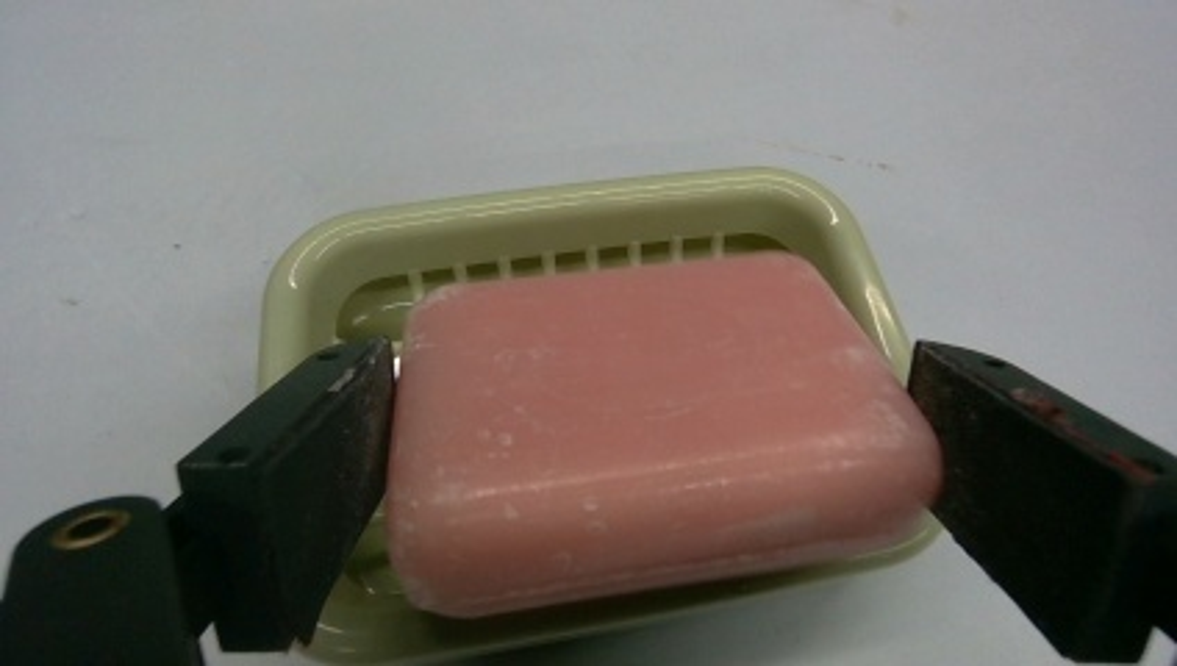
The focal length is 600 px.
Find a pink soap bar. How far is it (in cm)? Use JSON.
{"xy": [664, 434], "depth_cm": 7.1}
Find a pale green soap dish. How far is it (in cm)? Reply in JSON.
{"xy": [378, 256], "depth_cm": 12.5}
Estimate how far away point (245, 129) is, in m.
0.173
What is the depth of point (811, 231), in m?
0.130
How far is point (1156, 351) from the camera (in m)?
0.154
